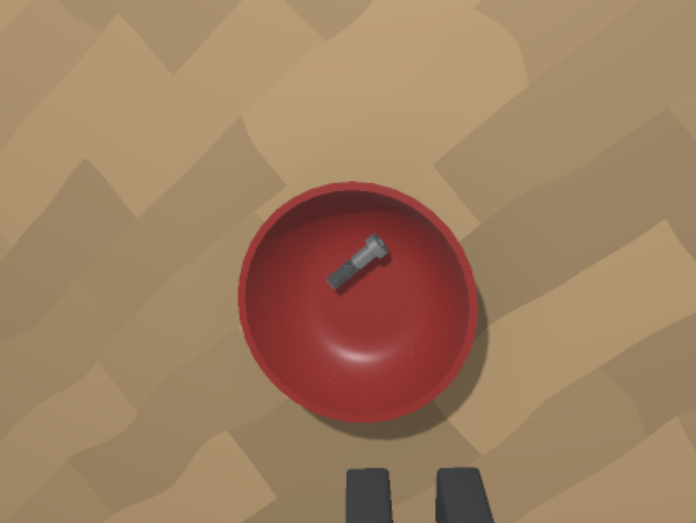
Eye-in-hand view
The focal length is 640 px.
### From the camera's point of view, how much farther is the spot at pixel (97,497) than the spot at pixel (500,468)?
0.05 metres.

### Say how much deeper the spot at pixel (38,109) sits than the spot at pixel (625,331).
0.04 metres.

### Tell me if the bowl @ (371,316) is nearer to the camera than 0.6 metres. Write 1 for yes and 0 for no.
1

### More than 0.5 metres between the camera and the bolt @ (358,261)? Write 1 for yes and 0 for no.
0

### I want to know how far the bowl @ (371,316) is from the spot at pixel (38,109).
0.17 metres.

